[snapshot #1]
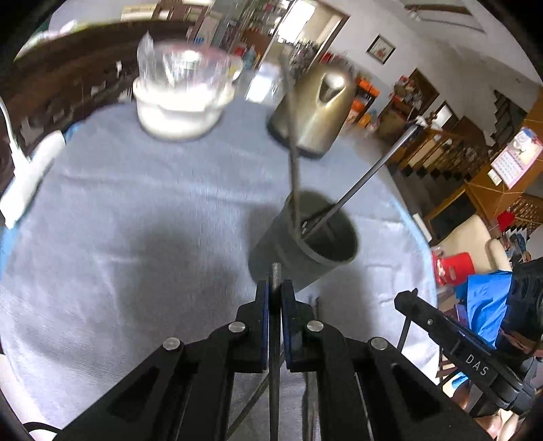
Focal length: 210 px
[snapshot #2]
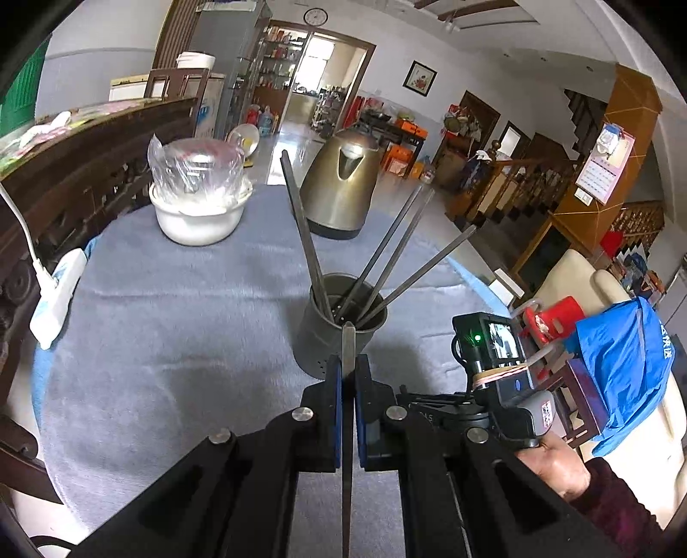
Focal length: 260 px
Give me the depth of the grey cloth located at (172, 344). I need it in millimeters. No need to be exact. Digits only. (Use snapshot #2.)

265

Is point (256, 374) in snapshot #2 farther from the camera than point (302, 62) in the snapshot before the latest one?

No.

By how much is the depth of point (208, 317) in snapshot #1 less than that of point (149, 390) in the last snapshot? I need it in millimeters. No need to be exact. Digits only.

29

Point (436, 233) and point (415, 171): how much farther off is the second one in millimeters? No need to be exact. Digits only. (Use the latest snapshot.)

1532

